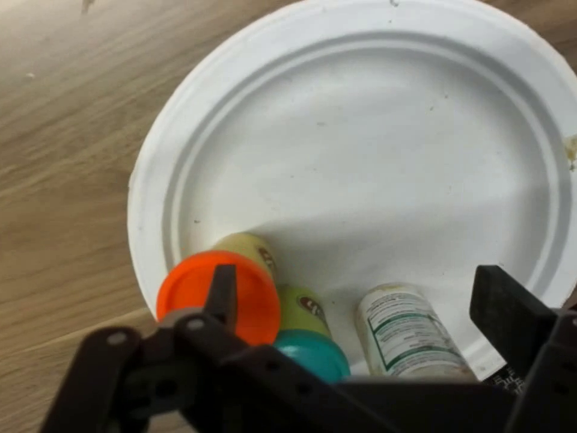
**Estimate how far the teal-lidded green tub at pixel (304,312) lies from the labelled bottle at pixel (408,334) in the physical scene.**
48 millimeters

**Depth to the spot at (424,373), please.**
175 millimeters

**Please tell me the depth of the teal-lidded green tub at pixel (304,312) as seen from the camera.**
208 millimeters

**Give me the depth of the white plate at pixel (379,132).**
206 millimeters

